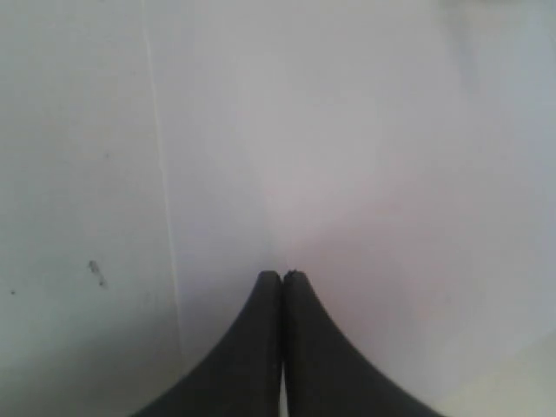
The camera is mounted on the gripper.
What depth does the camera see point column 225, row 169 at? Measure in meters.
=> 0.132
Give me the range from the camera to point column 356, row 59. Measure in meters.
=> 0.177
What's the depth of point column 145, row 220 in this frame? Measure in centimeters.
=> 11.5
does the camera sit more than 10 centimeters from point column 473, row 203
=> Yes
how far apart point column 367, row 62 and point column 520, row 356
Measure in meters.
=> 0.161
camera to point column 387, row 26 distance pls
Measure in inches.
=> 7.6
